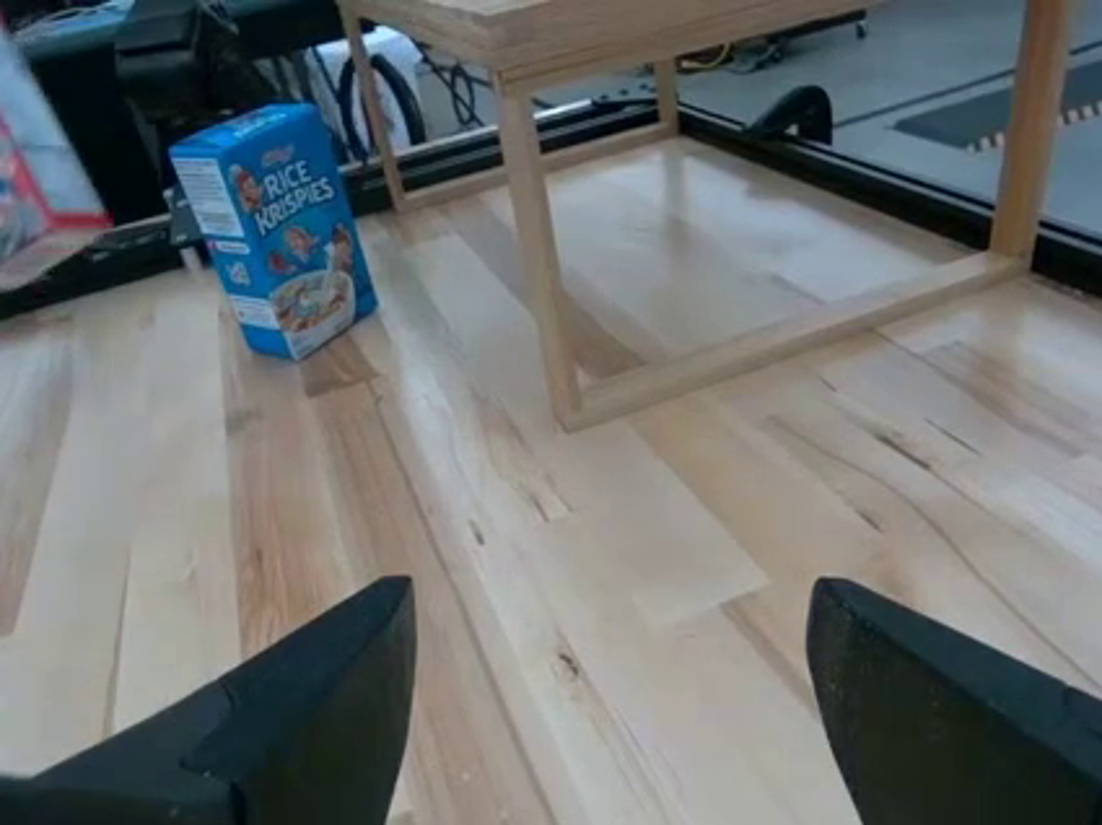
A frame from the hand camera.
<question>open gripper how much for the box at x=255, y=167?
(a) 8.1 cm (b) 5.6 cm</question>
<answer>a</answer>
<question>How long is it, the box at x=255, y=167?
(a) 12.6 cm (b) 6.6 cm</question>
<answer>a</answer>
